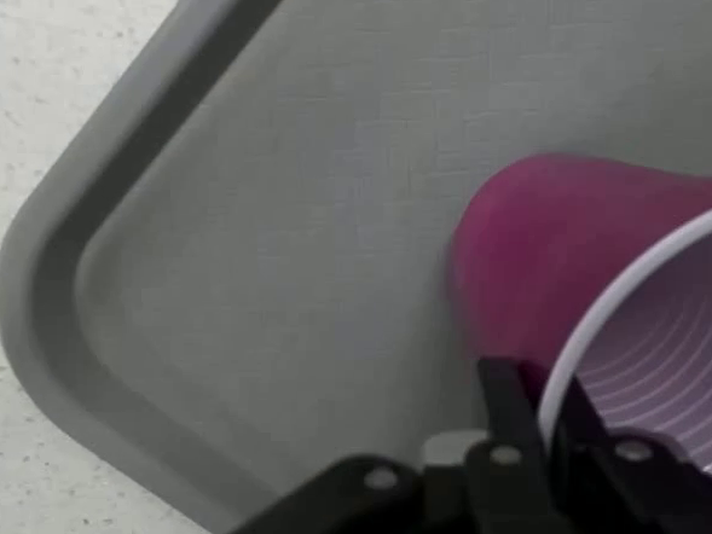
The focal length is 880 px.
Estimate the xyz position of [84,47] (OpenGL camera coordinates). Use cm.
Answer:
(-7.9, 6.4, -26.2)

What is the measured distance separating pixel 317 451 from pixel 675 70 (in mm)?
169

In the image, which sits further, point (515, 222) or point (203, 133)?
point (203, 133)

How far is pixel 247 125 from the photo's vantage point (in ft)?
0.878

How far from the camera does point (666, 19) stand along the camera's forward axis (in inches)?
10.11

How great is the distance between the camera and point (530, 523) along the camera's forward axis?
0.100 m

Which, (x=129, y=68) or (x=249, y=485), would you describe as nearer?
(x=129, y=68)

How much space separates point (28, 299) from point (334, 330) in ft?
0.315

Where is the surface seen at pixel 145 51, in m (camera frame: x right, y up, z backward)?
(-0.058, 0.059, -0.247)

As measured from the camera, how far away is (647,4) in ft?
0.839

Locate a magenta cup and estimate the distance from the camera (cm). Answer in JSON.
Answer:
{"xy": [548, 241], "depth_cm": 18.5}

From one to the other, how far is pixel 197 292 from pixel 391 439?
84mm

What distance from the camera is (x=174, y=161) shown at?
272 mm

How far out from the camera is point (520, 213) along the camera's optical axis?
0.219 meters

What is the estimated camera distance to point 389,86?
26.4 centimetres

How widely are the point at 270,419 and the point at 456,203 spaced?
0.324 ft

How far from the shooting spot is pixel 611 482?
0.380ft

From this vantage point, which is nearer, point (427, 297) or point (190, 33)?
point (190, 33)
